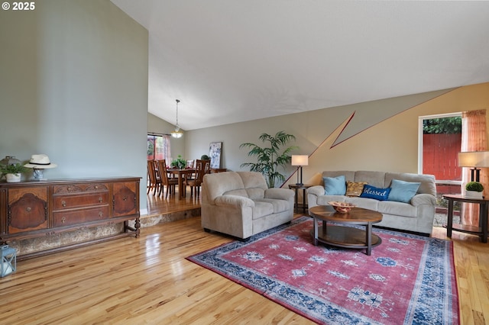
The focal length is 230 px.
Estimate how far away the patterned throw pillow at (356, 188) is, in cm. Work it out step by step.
Opposite edges: (346, 183), (367, 183)
True size ≈ 40.8 cm
Size in the image = 367 - 346 = 21 px
Distance from the camera = focal length · true size / size in the image = 230 · 40.8 / 21 = 446.9 cm
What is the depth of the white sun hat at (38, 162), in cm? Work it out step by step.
Opposite edges: (23, 165), (57, 165)
True size ≈ 39.4 cm
Size in the image = 57 - 23 = 34 px
Distance from the camera = focal length · true size / size in the image = 230 · 39.4 / 34 = 266.5 cm
